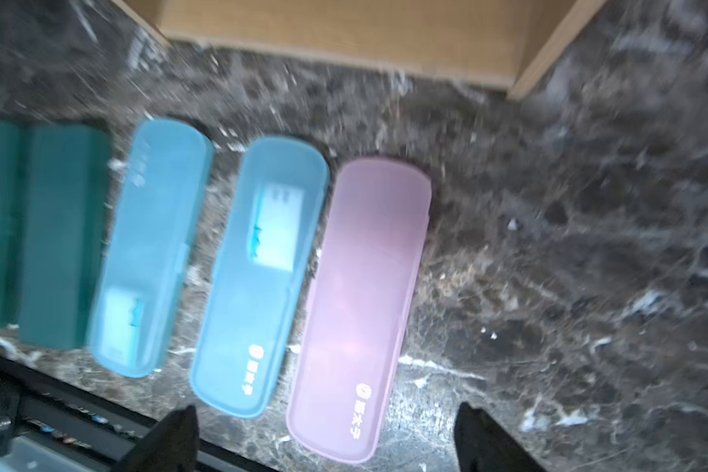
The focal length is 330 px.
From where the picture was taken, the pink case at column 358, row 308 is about 269 mm away.
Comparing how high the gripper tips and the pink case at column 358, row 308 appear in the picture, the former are lower.
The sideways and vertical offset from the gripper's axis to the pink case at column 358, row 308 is 27 mm to the right and 85 mm down.
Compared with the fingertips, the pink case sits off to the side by 27 mm to the right.
